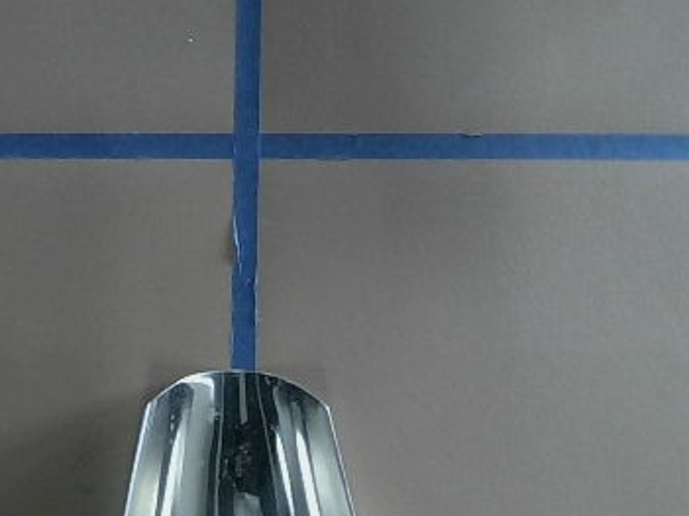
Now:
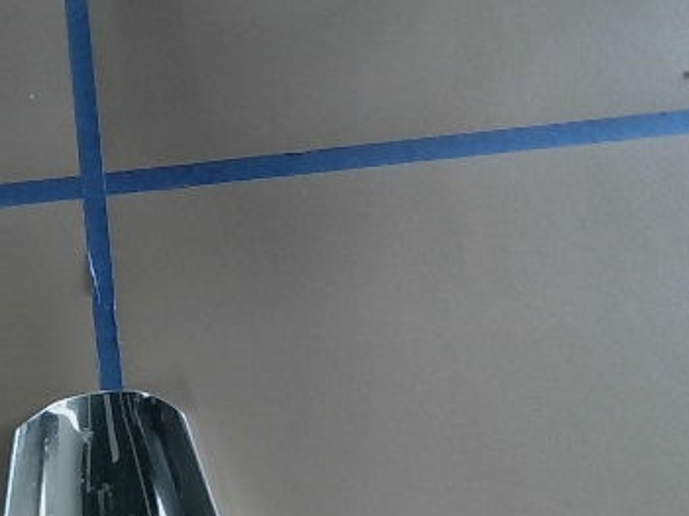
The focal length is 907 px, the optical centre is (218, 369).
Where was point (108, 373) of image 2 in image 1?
[242, 352]
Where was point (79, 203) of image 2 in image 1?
[229, 163]
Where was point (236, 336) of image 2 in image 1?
[383, 326]
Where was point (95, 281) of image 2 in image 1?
[237, 250]
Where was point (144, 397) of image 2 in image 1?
[281, 381]
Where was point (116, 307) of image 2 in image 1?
[258, 280]
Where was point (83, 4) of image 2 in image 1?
out of view
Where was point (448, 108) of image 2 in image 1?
[641, 105]
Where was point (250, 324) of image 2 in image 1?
[399, 315]
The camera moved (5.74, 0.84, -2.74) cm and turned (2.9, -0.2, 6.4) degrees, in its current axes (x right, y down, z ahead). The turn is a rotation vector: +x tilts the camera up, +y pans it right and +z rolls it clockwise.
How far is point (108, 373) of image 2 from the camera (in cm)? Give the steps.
Match in image 1: (242, 352)
Lens distortion: small
Corrected for the turn = (242, 352) rotated by (-2.9, 0.2, -6.4) degrees = (246, 395)
Parallax in x = 246 − 108 = 138 px
Pixels from centre = 246 − 218 = 28 px
Depth = (focal length × move right − pixels from centre × move ahead) / parallax = (907 × 5.74 − 28 × (-2.74)) / 138 = (5206.18 − (-76.72)) / 138 = 5282.9 / 138 = 38.3 cm
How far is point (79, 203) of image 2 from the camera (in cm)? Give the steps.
Match in image 1: (229, 163)
Lens distortion: small
Corrected for the turn = (229, 163) rotated by (-2.9, 0.2, -6.4) degrees = (212, 211)
Parallax in x = 212 − 79 = 133 px
Pixels from centre = 212 − 218 = -6 px
Depth = (focal length × move right − pixels from centre × move ahead) / parallax = (907 × 5.74 − (-6) × (-2.74)) / 133 = (5206.18 − 16.44) / 133 = 5189.74 / 133 = 39.0 cm
